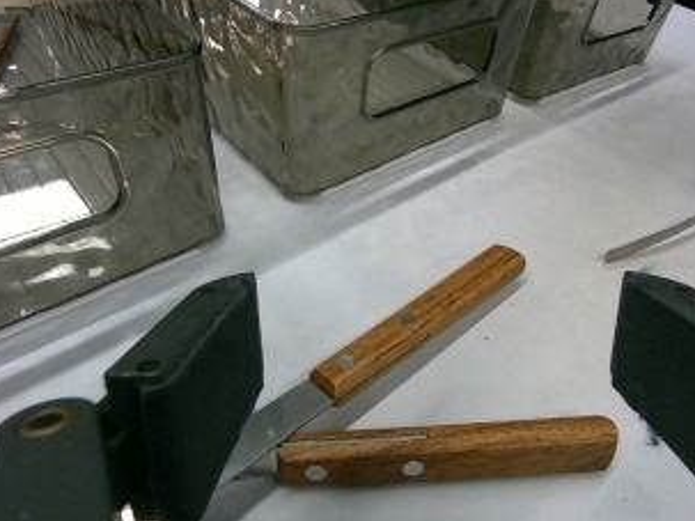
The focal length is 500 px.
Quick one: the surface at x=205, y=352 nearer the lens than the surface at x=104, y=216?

Yes.

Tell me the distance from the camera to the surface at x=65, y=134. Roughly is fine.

Somewhere near 6 inches.

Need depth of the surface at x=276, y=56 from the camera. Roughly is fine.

7 inches, roughly.

